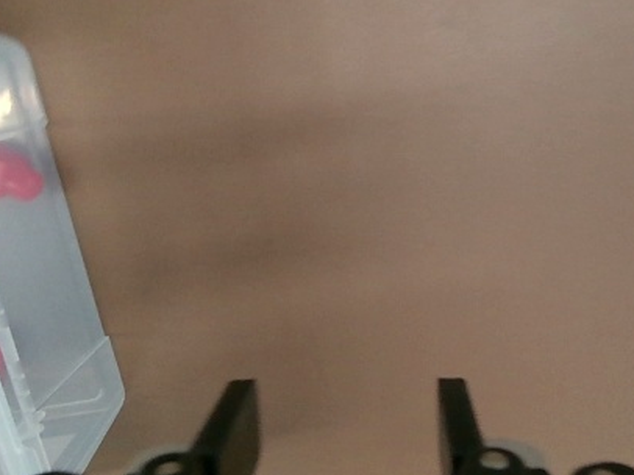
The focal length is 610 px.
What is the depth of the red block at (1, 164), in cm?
45.5
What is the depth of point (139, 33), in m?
0.470
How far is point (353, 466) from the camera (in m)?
0.543
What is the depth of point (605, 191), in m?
0.487
